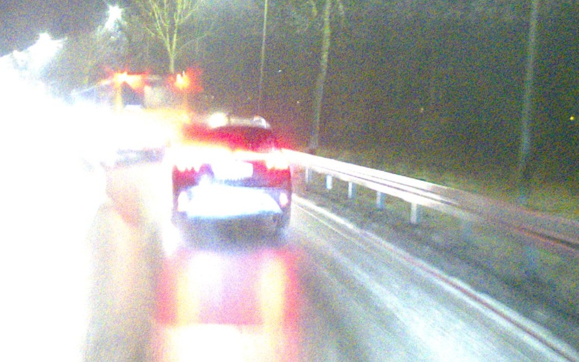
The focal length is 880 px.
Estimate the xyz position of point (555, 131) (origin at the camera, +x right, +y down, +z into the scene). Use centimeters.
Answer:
(1307, -234, 4363)

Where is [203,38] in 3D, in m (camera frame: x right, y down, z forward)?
(-4.52, -7.13, 45.91)

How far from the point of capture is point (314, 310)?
7346mm

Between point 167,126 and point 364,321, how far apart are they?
23.7 meters

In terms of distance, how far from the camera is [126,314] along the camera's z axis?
729 centimetres

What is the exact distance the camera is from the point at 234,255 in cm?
1098

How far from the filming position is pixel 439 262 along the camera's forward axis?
939 centimetres

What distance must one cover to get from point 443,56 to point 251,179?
123 feet

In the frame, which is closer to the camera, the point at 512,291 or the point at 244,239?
the point at 512,291

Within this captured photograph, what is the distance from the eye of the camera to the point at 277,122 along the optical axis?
1159cm

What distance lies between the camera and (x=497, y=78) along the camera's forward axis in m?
38.0

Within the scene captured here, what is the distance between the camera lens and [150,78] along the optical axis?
98.6 ft

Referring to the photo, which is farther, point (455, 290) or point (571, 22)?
point (571, 22)

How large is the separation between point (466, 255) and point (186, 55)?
123 feet

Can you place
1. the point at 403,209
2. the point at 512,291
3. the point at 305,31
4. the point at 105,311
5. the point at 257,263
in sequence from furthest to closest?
the point at 305,31 > the point at 403,209 > the point at 257,263 > the point at 512,291 > the point at 105,311

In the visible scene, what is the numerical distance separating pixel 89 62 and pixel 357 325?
63787 mm

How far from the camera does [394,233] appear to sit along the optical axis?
11640 mm

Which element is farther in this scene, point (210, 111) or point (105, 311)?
point (210, 111)

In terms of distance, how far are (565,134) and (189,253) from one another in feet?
119

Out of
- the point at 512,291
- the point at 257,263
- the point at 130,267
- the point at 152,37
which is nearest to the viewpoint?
the point at 512,291

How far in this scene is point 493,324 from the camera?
7.02 meters

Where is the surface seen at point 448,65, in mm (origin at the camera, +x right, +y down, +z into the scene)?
(8681, -6013, 48033)

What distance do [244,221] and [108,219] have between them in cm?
342
